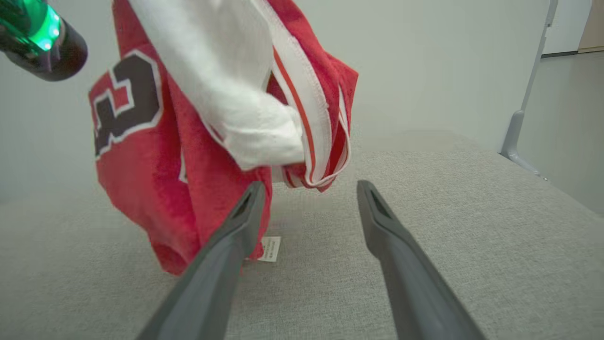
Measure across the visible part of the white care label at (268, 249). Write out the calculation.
True span ≈ 2.7 cm
Opposite edges: (267, 261), (271, 236)
Span in pixels = √((271 − 267)² + (261 − 236)²) = 25 px
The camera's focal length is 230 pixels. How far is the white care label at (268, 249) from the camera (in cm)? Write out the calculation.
Depth = focal length × true span ÷ span in pixels = 230 × 2.7 ÷ 25 = 24.8 cm
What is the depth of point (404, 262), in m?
0.07
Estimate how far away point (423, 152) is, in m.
0.38
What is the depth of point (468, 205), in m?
0.27
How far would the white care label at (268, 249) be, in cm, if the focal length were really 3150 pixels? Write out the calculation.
Depth = focal length × true span ÷ span in pixels = 3150 × 2.7 ÷ 25 = 340.2 cm
